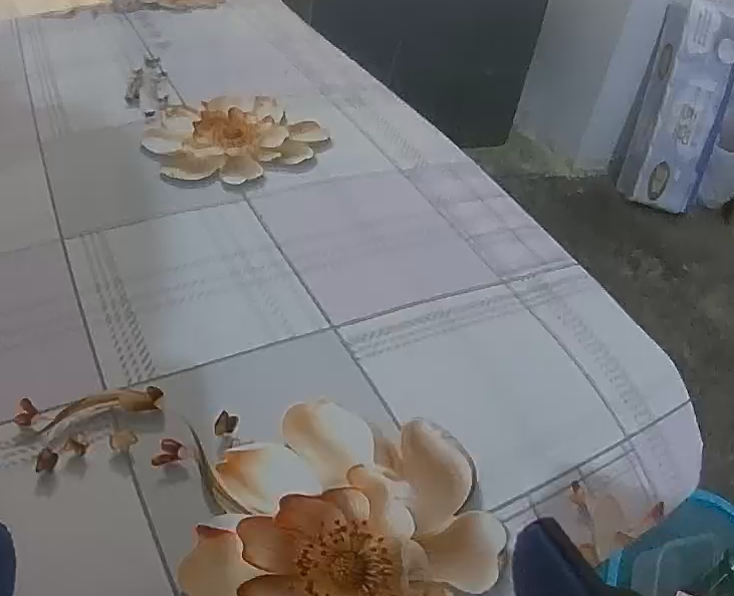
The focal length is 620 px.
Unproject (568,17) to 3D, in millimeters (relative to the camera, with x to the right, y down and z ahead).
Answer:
(487, -648, 1272)

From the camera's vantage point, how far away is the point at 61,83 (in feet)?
1.252

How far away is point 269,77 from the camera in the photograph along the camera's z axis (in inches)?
16.52

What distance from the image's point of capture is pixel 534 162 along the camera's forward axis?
139.6 cm

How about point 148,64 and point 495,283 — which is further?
point 148,64

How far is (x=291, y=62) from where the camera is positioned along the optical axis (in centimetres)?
44.3

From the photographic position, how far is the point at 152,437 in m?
0.205

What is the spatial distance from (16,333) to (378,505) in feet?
0.529

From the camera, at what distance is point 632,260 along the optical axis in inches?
47.29

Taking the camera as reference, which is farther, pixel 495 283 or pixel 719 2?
pixel 719 2

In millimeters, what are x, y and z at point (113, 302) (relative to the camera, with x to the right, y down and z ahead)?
(-107, 1, 247)

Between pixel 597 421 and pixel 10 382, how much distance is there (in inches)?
9.58

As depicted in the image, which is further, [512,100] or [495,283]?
[512,100]

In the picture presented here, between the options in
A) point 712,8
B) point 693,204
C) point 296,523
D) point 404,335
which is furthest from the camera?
point 693,204

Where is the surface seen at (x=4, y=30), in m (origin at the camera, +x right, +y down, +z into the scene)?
(-0.309, -0.251, 0.444)

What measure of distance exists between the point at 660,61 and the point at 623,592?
1.424m

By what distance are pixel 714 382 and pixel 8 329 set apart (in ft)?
3.661

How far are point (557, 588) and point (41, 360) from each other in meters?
0.207

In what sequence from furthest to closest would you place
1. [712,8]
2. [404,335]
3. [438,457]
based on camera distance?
[712,8] → [404,335] → [438,457]

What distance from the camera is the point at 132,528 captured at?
7.02 inches

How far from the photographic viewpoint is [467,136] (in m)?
1.337

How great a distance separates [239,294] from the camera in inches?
10.42

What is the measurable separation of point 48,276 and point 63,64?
24.1cm
